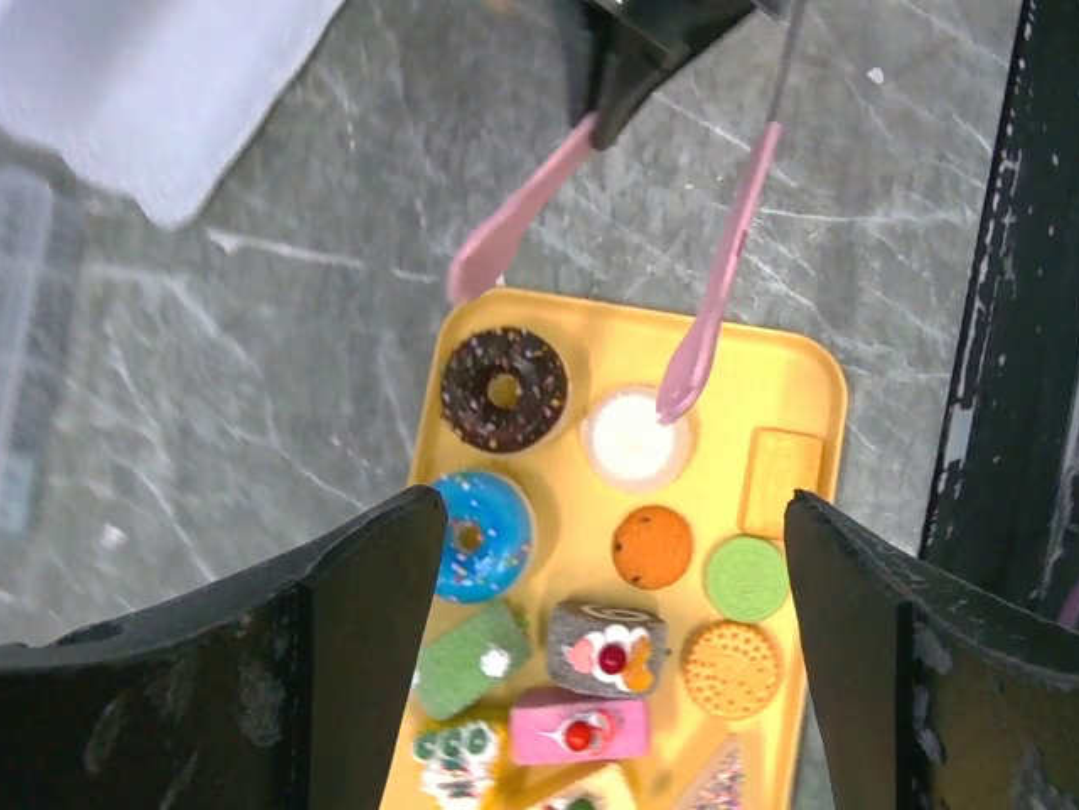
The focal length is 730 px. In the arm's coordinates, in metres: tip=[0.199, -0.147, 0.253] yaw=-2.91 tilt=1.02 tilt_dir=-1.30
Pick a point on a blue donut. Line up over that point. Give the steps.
Blue donut: at (486, 505)
Going straight down, the gripper lands at: (658, 501)
Error right in the image ~ -0.084 m
Error up in the image ~ -0.003 m
Image right, in the arm's axes = (cos(yaw), sin(yaw)) = (cos(-2.91), sin(-2.91)) = (-0.973, -0.230)
Image up, in the arm's axes = (-sin(yaw), cos(yaw)) = (0.230, -0.973)
Move = error right * image right + error up * image up = -0.084 * (-0.973, -0.230) + (-0.003) * (0.230, -0.973) = (0.081, 0.022) m
Goal = tip + move = (0.199, -0.147) + (0.081, 0.022) = (0.280, -0.125) m
Length of the move = sqrt(0.081**2 + 0.022**2) = 0.084 m
Lined up to begin with (within 0.02 m)? 0.084 >= 0.02, so no
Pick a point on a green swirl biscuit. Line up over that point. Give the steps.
Green swirl biscuit: at (744, 577)
Going straight down, the gripper lands at: (658, 501)
Error right in the image ~ 0.045 m
Error up in the image ~ -0.038 m
Image right, in the arm's axes = (cos(yaw), sin(yaw)) = (cos(-2.91), sin(-2.91)) = (-0.973, -0.230)
Image up, in the arm's axes = (-sin(yaw), cos(yaw)) = (0.230, -0.973)
Move = error right * image right + error up * image up = 0.045 * (-0.973, -0.230) + (-0.038) * (0.230, -0.973) = (-0.053, 0.027) m
Goal = tip + move = (0.199, -0.147) + (-0.053, 0.027) = (0.146, -0.120) m
Length of the move = sqrt((-0.053)**2 + 0.027**2) = 0.059 m
Lined up to begin with (within 0.02 m)? 0.059 >= 0.02, so no
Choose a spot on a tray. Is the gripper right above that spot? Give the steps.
Tray: at (614, 341)
Going straight down, the gripper lands at: (658, 501)
Error right in the image ~ -0.025 m
Error up in the image ~ 0.087 m
Image right, in the arm's axes = (cos(yaw), sin(yaw)) = (cos(-2.91), sin(-2.91)) = (-0.973, -0.230)
Image up, in the arm's axes = (-sin(yaw), cos(yaw)) = (0.230, -0.973)
Move = error right * image right + error up * image up = -0.025 * (-0.973, -0.230) + 0.087 * (0.230, -0.973) = (0.044, -0.079) m
Goal = tip + move = (0.199, -0.147) + (0.044, -0.079) = (0.243, -0.226) m
Length of the move = sqrt(0.044**2 + (-0.079)**2) = 0.090 m
Lined up (within 0.02 m)? 0.090 >= 0.02, so no
